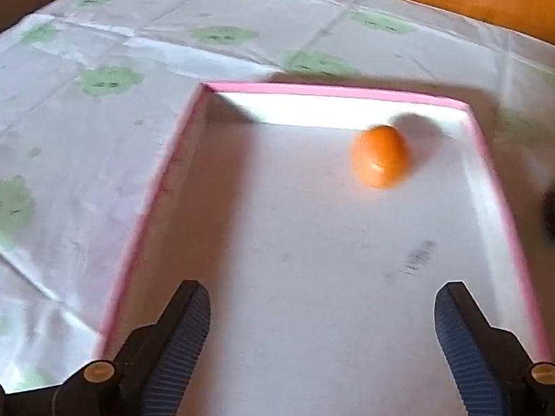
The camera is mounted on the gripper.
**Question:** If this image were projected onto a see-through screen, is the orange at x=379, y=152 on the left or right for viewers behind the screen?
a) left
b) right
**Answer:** a

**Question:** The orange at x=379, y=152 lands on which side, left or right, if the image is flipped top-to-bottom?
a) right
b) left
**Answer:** a

